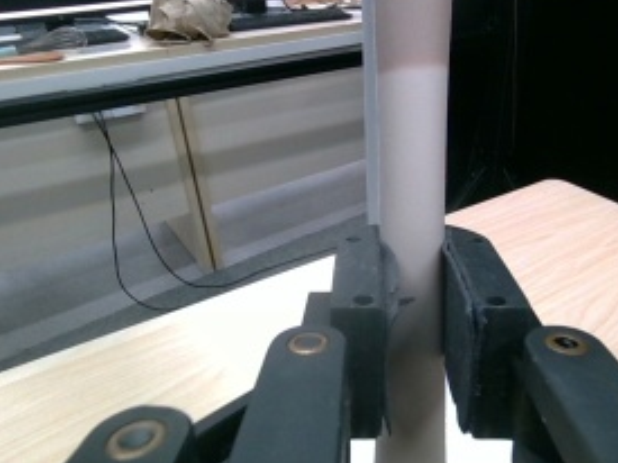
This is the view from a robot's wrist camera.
Quick one: the point at (126, 59) or the point at (230, 214), which is farther out from the camera?
The point at (230, 214) is the more distant one.
Quick one: depth of the point at (535, 144)?
Estimated at 1.55 meters.
How far away from the viewer does the point at (12, 187) sit?
Roughly 1.26 meters from the viewpoint.
Calculate the distance from the point at (230, 214) to the point at (535, 144).
Best guess: 1.19 meters.
What's the extra depth of the point at (257, 102) beyond the point at (416, 142)?
Around 1.42 meters, I think.
What's the distance to the point at (131, 129) from the camera position?
About 1.34 meters.
Taking depth into account, what's the distance between the point at (12, 187) and the point at (257, 102)?
Close to 0.68 meters.
